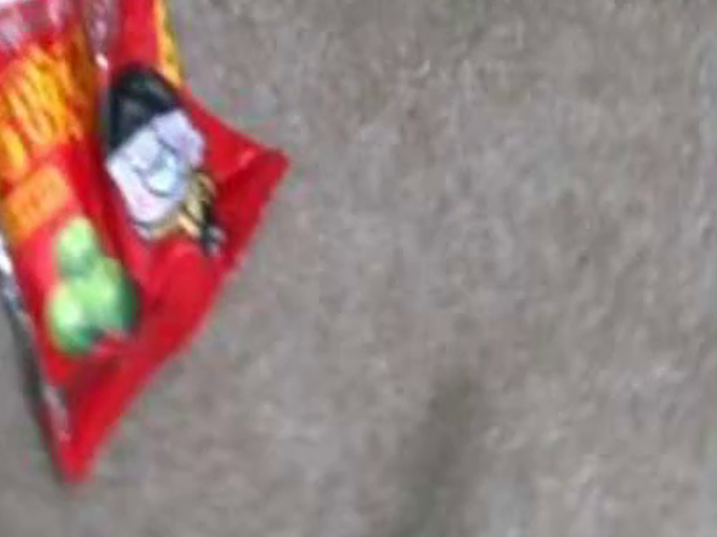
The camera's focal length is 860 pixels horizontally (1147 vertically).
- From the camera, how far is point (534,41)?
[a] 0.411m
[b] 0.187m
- b
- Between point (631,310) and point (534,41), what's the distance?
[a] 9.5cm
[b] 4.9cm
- b
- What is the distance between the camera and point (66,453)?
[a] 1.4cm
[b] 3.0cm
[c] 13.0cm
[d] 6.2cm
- c
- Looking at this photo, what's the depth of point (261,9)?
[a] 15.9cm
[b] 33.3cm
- a
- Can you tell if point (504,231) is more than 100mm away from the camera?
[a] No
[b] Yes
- b
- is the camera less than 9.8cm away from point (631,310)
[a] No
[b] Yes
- a
